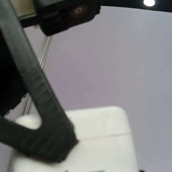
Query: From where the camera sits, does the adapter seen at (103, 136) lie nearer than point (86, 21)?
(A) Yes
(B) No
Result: (A)
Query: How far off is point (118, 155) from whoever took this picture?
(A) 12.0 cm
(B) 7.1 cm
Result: (B)
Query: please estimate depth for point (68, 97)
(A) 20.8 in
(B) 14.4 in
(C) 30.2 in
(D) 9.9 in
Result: (C)
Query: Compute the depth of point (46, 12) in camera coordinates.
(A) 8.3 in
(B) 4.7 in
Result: (B)
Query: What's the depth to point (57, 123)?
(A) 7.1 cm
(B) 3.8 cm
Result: (A)
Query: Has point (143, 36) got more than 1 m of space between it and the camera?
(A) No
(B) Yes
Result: (A)
